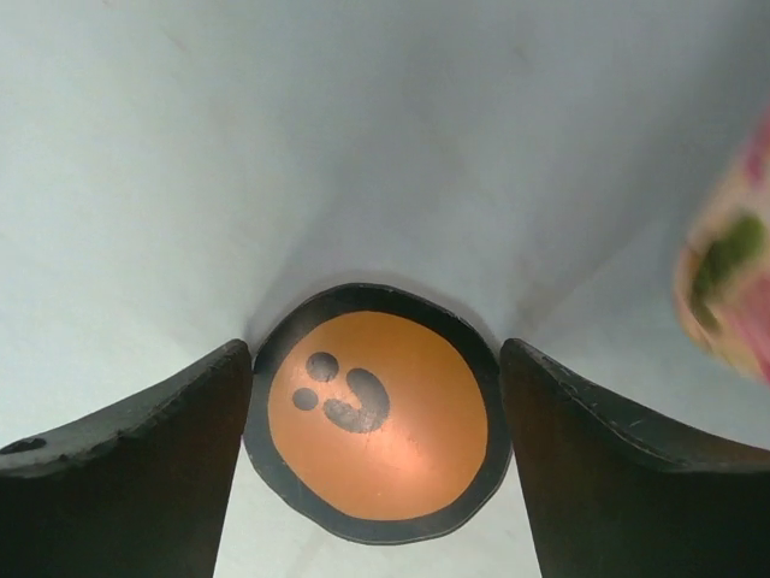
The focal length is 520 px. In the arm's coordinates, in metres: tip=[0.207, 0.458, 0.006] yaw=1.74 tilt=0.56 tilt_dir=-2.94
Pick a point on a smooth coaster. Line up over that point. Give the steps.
Smooth coaster: pixel (377, 438)
Spot straight below the gripper: (373, 352)
Error right in the image ≈ 0.001 m
Error up in the image ≈ -0.026 m
Image right, in the arm's axes = (cos(yaw), sin(yaw)) = (cos(1.74), sin(1.74)) = (-0.168, 0.986)
Image up, in the arm's axes = (-sin(yaw), cos(yaw)) = (-0.986, -0.168)
Move = error right · image right + error up · image up = 0.001 · (-0.168, 0.986) + (-0.026) · (-0.986, -0.168) = (0.025, 0.005) m
New position = tip + move = (0.207, 0.458) + (0.025, 0.005) = (0.232, 0.463) m
Distance to move = √(0.025² + 0.005²) = 0.025 m
Lined up before moving (within 0.02 m)? 0.025 ≥ 0.02, so no
